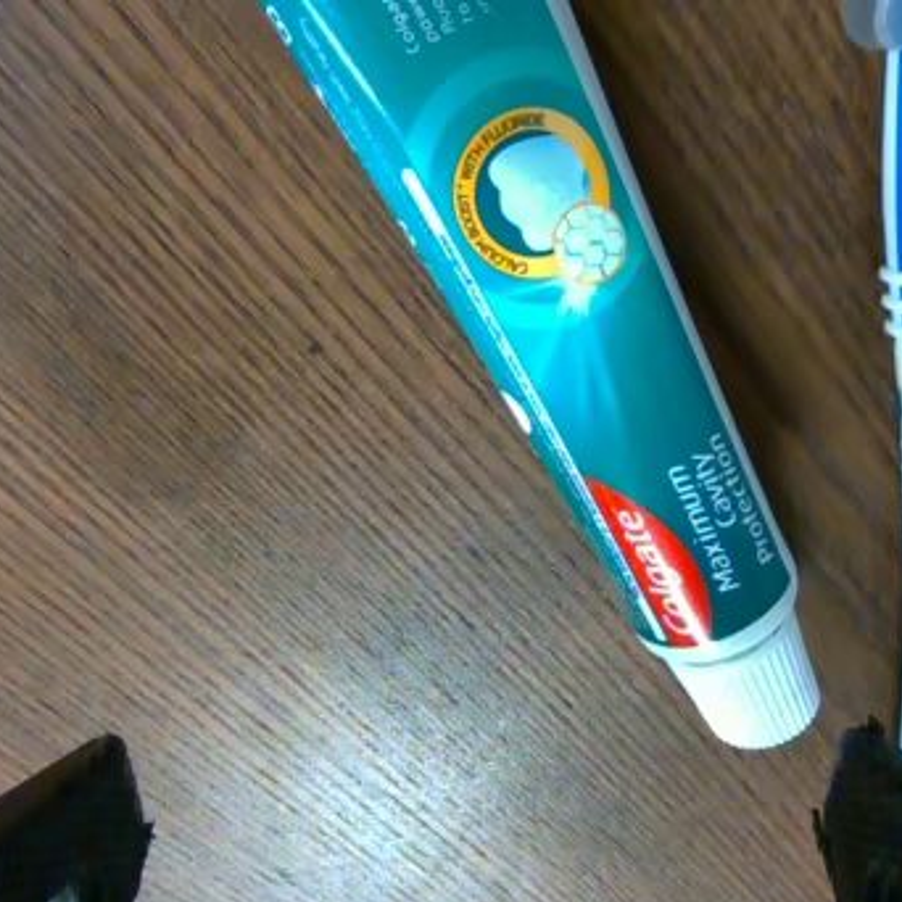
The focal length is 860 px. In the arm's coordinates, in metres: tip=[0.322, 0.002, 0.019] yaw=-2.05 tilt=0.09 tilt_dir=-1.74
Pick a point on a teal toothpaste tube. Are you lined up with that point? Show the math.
Teal toothpaste tube: pixel (454, 83)
Where the gripper would land: (465, 620)
Error right in the image ~ -0.002 m
Error up in the image ~ 0.071 m
Image right, in the arm's axes = (cos(yaw), sin(yaw)) = (cos(-2.05), sin(-2.05)) = (-0.461, -0.887)
Image up, in the arm's axes = (-sin(yaw), cos(yaw)) = (0.887, -0.461)
Move = error right * image right + error up * image up = -0.002 * (-0.461, -0.887) + 0.071 * (0.887, -0.461) = (0.064, -0.031) m
Target = tip + move = (0.322, 0.002) + (0.064, -0.031) = (0.386, -0.029) m
Length of the move = sqrt(0.064**2 + (-0.031)**2) = 0.071 m
Lined up (within 0.02 m)? 0.071 >= 0.02, so no
